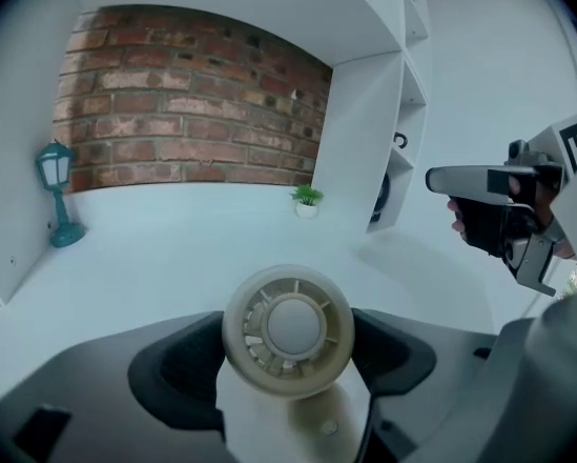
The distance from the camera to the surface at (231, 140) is 413 millimetres.
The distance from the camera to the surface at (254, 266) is 247 millimetres.
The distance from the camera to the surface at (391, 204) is 577 millimetres.
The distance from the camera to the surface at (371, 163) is 364 millimetres.
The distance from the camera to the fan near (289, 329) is 82 millimetres.
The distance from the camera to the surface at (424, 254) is 411 millimetres.
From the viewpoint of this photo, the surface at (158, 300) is 149 millimetres away.
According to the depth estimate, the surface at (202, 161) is 391 millimetres from the camera.
